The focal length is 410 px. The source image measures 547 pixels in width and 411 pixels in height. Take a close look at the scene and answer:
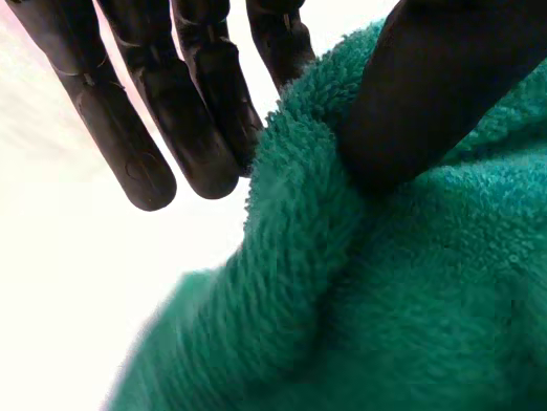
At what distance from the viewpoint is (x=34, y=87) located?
16.97 inches

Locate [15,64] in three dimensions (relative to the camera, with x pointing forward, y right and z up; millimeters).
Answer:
(418, -271, 148)

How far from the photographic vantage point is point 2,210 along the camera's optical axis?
0.423m

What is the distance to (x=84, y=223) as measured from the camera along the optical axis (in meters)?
0.431

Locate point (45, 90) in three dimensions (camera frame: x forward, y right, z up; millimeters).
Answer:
(438, -249, 126)

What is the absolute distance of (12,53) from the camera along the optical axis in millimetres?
415

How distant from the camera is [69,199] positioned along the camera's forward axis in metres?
0.464

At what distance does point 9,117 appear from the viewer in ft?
1.376

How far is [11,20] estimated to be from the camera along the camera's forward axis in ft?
1.353

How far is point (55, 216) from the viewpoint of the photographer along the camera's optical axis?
45.5 cm

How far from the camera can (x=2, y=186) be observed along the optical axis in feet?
1.380
